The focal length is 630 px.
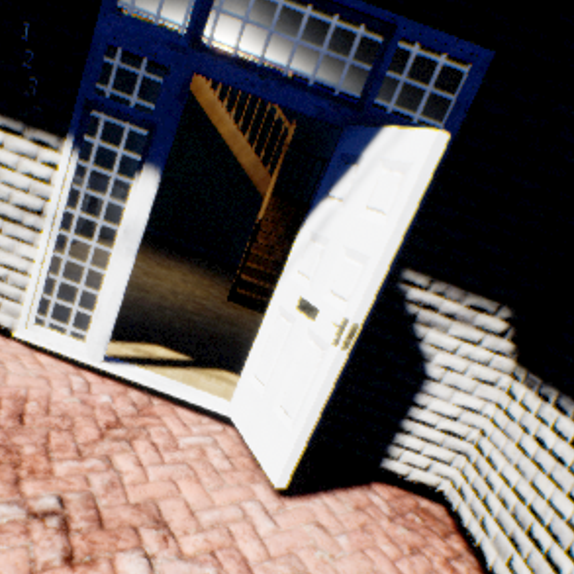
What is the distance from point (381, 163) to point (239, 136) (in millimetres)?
8599

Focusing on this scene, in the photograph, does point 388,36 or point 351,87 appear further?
point 351,87

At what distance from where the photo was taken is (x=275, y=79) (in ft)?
15.4

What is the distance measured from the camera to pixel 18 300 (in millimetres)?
4744

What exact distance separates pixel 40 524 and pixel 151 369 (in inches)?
105

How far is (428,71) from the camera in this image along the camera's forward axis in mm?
7072

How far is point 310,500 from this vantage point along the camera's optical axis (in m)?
4.19

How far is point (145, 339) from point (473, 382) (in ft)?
9.70

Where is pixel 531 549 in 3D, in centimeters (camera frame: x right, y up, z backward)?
(143, -155, -373)

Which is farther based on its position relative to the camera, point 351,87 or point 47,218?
point 351,87

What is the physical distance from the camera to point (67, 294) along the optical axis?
6.53 metres

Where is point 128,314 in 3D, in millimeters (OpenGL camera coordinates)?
(-1727, -297, -6725)

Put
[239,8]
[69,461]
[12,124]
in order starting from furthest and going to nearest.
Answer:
[239,8] > [12,124] > [69,461]

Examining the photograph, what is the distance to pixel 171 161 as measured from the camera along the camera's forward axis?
14.5m

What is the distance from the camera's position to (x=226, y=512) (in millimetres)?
3495

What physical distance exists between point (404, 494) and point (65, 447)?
292 centimetres

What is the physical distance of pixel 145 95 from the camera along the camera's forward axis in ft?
46.8

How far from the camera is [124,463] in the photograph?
356 cm

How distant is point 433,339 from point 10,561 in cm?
352

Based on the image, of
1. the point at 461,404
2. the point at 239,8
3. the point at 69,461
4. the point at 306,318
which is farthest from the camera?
the point at 239,8

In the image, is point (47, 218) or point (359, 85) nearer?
point (47, 218)

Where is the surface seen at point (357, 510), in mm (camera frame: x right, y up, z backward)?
(504, -1586, -4373)

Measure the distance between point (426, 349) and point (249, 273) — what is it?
234 inches
